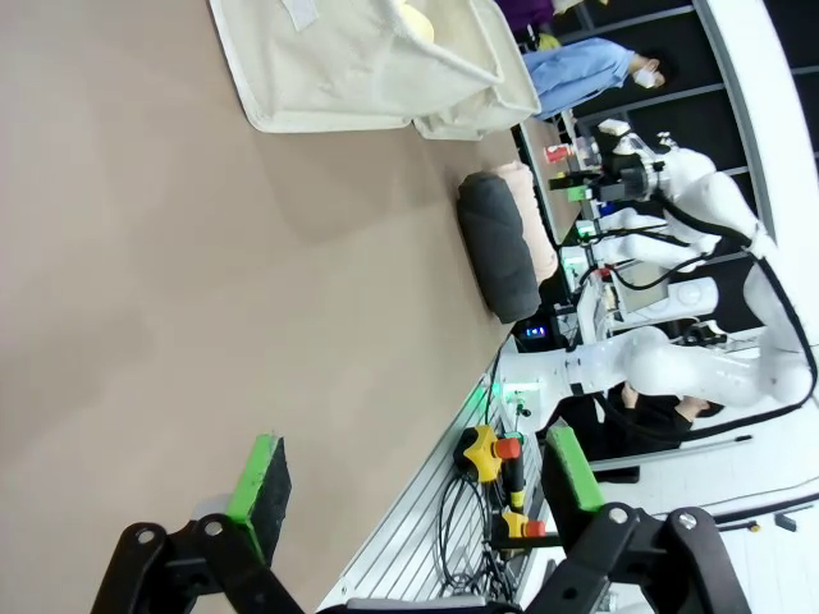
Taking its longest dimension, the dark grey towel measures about 21.0 centimetres.
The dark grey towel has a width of 7.6 centimetres.
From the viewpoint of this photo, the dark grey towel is 60.2 centimetres away.
